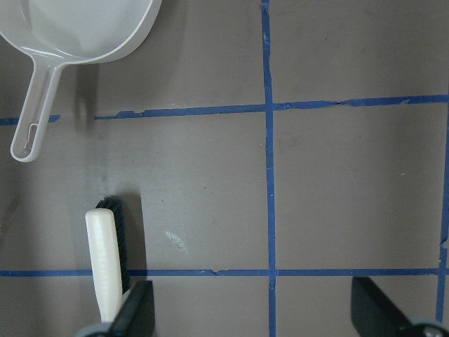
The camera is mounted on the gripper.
- If you counted objects on each side of the photo's vertical midline, which side's count, right or left, would leave out the dustpan handle at pixel (33, 121)?
- Right.
- If the robot grabbed at the view's centre and missed the brush handle at pixel (100, 224), on which side of the brush handle at pixel (100, 224) did that attempt land, left or right?
- Right.
- Where should a robot be, left or right of the brush handle at pixel (100, 224), to pull it away from the side edge of the picture it's nearest?
- Right.
